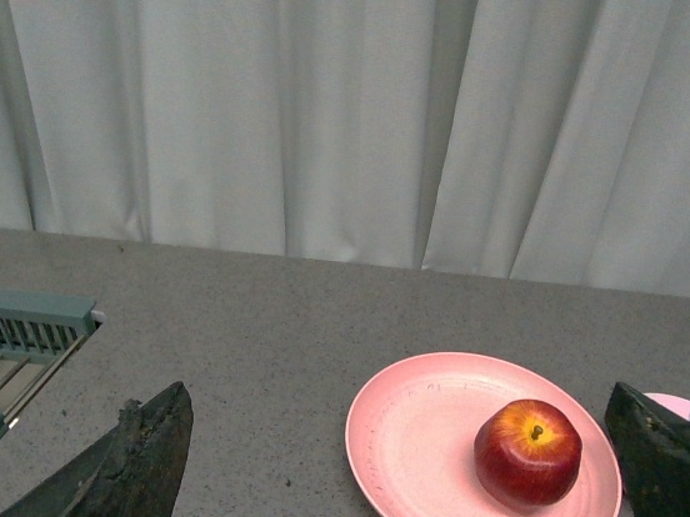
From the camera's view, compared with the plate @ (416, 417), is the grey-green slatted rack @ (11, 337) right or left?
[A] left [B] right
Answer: [A] left
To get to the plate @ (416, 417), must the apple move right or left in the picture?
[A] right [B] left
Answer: [B] left
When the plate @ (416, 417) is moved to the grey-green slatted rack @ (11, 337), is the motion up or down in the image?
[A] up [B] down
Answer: [A] up
